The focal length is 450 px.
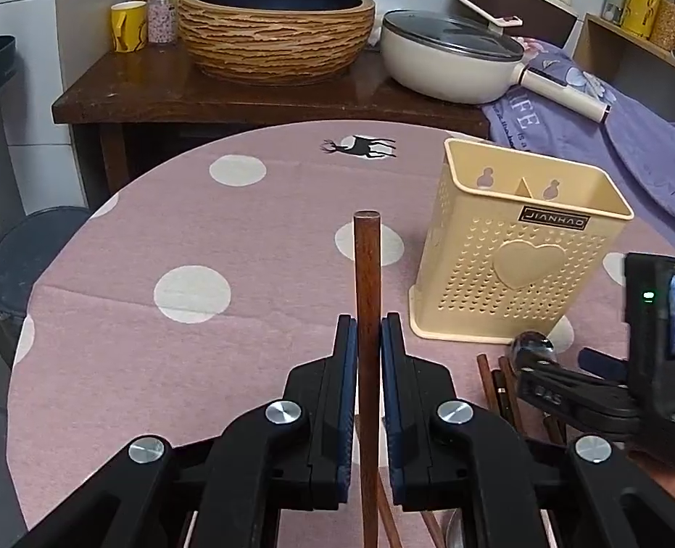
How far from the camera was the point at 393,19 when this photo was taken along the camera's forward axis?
71.4 cm

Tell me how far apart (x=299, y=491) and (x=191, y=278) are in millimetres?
345

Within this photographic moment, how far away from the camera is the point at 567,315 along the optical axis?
404mm

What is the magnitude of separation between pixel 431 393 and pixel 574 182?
1.011 ft

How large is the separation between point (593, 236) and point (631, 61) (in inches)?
47.53

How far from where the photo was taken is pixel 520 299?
1.098 feet

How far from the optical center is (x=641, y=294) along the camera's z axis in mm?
192

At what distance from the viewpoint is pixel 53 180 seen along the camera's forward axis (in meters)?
0.784

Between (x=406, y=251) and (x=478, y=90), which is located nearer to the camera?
(x=406, y=251)

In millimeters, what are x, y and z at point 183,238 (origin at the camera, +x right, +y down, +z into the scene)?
(-154, -32, 427)

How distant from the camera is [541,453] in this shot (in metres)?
0.074

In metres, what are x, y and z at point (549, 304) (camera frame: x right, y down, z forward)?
(0.174, 0.030, 0.340)

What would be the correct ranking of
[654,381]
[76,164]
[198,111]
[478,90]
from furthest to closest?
[76,164]
[478,90]
[198,111]
[654,381]

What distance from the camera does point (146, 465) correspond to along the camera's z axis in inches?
2.64

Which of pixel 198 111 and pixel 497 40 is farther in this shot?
pixel 497 40

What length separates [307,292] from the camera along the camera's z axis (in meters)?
0.397

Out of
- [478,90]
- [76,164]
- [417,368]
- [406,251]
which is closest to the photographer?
[417,368]

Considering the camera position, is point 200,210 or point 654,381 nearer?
point 654,381

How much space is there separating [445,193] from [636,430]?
0.647ft

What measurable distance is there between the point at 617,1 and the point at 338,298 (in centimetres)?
123.1

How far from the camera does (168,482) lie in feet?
0.224

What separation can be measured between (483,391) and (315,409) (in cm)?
28.7

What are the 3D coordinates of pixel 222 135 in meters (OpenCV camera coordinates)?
(-0.208, -0.240, 0.744)
